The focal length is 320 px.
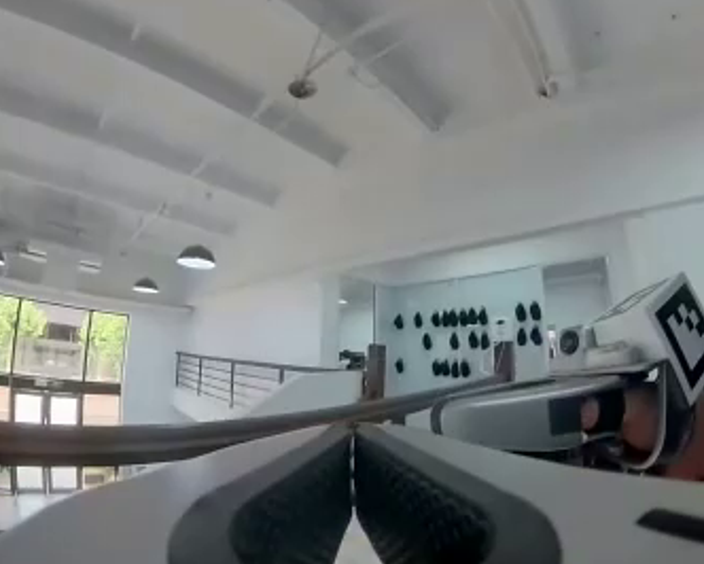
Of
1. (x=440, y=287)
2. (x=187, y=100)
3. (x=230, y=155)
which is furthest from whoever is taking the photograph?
(x=440, y=287)

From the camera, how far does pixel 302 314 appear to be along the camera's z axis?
462.1cm

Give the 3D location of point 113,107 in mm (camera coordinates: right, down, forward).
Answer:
(-2799, -2041, 2951)

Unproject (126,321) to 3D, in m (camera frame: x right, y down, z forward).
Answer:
(-5.370, 0.966, 6.711)

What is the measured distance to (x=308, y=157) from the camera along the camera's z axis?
417.5 centimetres

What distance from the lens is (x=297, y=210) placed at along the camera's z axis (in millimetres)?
4835

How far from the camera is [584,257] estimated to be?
12.521 feet

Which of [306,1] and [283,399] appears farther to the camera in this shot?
[283,399]

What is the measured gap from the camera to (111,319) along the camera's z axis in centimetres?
641.3

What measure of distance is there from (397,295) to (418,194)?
2584mm

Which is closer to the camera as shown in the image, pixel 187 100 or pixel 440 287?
pixel 187 100

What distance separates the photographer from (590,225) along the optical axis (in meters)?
2.335

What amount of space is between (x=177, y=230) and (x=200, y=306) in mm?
1934

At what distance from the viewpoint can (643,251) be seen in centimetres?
275.0

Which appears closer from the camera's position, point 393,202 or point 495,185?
point 495,185

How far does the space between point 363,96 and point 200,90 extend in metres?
1.682

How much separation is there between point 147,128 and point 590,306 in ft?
23.599

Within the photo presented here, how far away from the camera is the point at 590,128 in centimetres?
227.4

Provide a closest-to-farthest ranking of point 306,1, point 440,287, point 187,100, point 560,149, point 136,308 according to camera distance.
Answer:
point 306,1, point 560,149, point 187,100, point 440,287, point 136,308

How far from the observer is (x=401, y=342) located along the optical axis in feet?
17.927

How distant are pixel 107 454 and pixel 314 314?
155.50 inches

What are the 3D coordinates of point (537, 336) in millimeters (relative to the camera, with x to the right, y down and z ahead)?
(2562, 760, 4070)

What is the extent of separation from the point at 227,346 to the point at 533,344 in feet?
16.836
